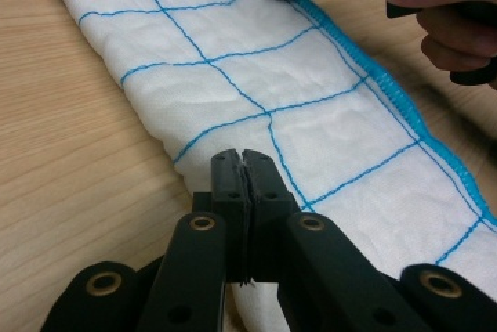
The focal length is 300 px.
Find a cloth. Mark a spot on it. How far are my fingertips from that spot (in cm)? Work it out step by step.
Where the fingertips would meet: pixel (238, 183), depth ≈ 11.2 cm
Cloth: pixel (242, 74), depth ≈ 16.3 cm
Ahead = object depth − fingertip depth = 16.3 − 11.2 = 5.1 cm
Right of the fingertips ≈ 0.7 cm
Down from the fingertips ≈ -5.6 cm
Total distance = √(ahead² + right² + down²) = √(5.1² + 0.7² + (-5.6)²) = 7.6 cm
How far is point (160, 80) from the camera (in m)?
0.138
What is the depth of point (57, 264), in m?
0.097
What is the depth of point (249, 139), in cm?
13.9
